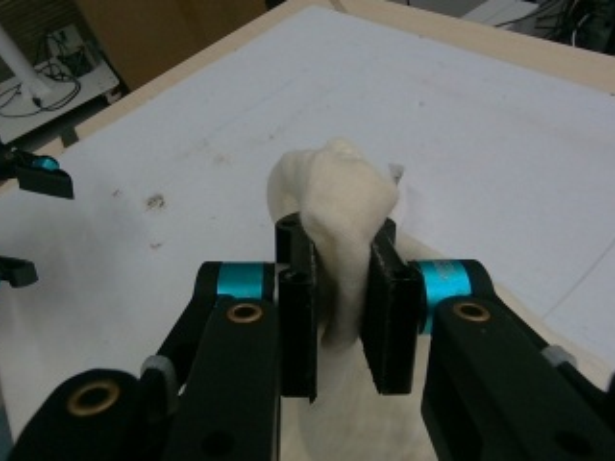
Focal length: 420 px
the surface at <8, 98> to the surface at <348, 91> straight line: 2.199 metres
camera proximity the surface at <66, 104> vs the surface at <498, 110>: The surface at <498, 110>
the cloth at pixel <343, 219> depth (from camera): 0.095 metres
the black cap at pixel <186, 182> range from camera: Not in the image
